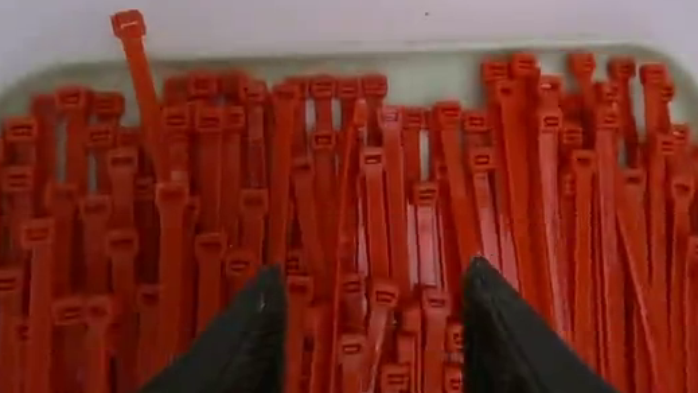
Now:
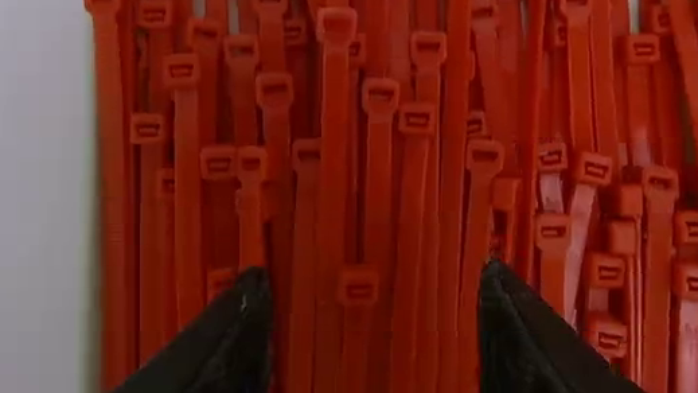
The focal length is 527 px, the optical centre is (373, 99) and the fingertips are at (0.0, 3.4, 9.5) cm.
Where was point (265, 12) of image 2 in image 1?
[117, 175]
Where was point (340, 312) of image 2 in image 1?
out of view
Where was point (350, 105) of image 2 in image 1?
[185, 255]
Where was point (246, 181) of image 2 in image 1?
[94, 326]
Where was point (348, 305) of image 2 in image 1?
out of view
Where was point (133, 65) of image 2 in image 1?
out of view
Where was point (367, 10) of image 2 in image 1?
[202, 175]
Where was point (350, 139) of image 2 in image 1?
[185, 284]
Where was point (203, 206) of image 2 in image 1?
[54, 352]
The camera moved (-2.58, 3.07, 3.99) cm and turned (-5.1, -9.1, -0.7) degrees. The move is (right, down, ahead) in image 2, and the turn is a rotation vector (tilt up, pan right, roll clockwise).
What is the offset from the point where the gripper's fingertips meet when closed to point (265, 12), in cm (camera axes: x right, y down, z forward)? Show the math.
In image 1: (117, 175)
Lens distortion: small
Without the rotation = (117, 175) rotated by (5.1, 9.1, 0.7) degrees = (215, 122)
Parallax in y = 122 − 12 = 110 px
Pixels from centre = 122 − 99 = 23 px
Depth = (focal length × move down − pixels from centre × move ahead) ÷ parallax = (527 × 3.07 − 23 × 3.99) ÷ 110 = (1617.89 − 91.77) ÷ 110 = 1526.12 ÷ 110 = 13.9 cm
Right of the camera = (x − centre x) × depth ÷ focal length = (265 − 373) × 13.9 ÷ 527 = -2.8 cm
Down from the camera = (y − centre y) × depth ÷ focal length = (12 − 99) × 13.9 ÷ 527 = -2.3 cm
Offset = (right, down, depth) − fingertips = (-2.8, -2.3, 13.9) − (0.0, 3.4, 9.5) = (-2.8, -5.7, 4.4) cm
Would closing now pinch that exact spot? no
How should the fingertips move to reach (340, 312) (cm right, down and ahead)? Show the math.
In image 1: out of view, so can't triangulate
Depth ≈ 12.4 cm
Right of the camera = (x − centre x) × depth ÷ focal length = (340 − 373) × 12.4 ÷ 527 = -0.8 cm
Down from the camera = (y − centre y) × depth ÷ focal length = (312 − 99) × 12.4 ÷ 527 = 5.0 cm
Offset = (right, down, depth) − fingertips = (-0.8, 5.0, 12.4) − (0.0, 3.4, 9.5) = (-0.8, 1.6, 2.9) cm
Would closing now pinch that exact spot? no
